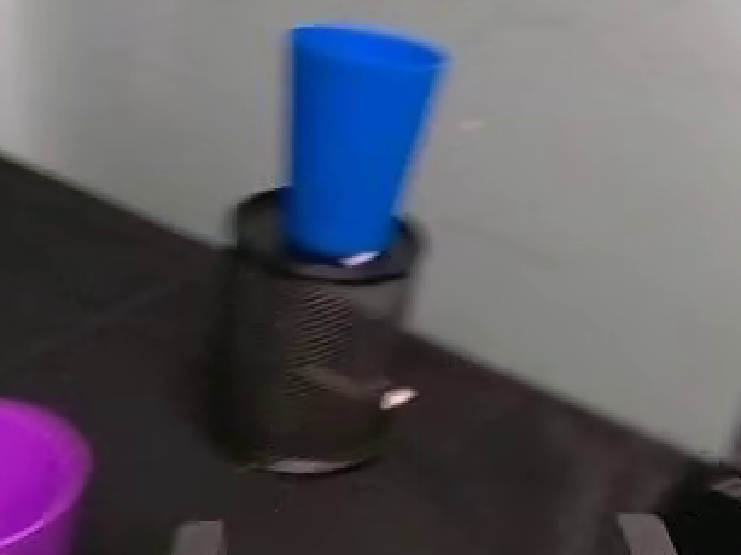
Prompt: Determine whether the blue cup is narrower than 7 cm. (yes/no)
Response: Yes

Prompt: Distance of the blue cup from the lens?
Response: 34.5 cm.

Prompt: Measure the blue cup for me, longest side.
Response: Maybe 9.3 cm.

